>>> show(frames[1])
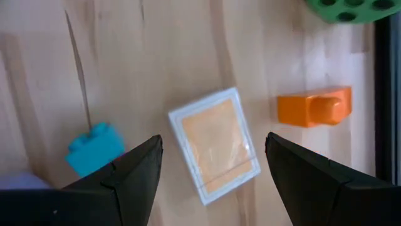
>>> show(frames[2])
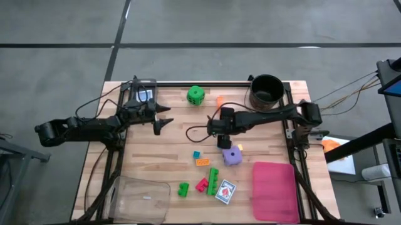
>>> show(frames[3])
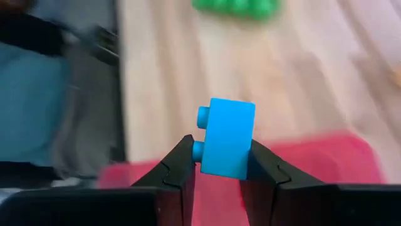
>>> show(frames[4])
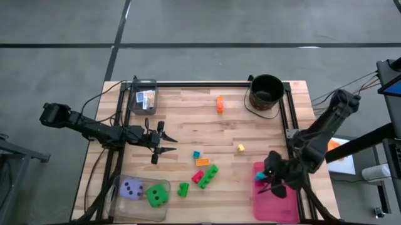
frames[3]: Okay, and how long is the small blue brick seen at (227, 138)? 1.3 in or so.
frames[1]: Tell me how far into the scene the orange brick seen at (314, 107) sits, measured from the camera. That's 7.5 in.
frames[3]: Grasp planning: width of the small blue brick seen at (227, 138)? Approximately 0.8 in.
